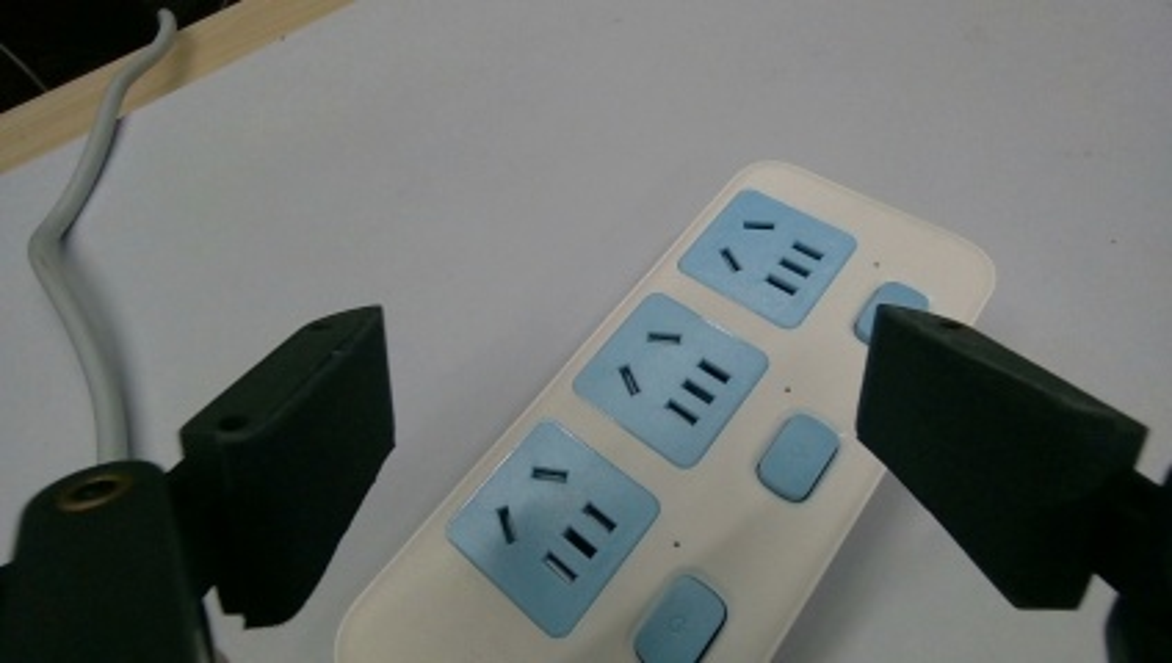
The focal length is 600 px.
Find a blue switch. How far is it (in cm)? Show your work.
Location: (791, 468)
Edges: (774, 493), (820, 424)
Span in the image = √((820 - 774)² + (493 - 424)²) = 83 px
Physical span ≈ 1.8 cm
Distance = focal length · physical span / span in the image = 600 · 1.8 / 83 = 13.0 cm
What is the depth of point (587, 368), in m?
0.142
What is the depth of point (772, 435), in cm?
12.8
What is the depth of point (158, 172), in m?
0.247
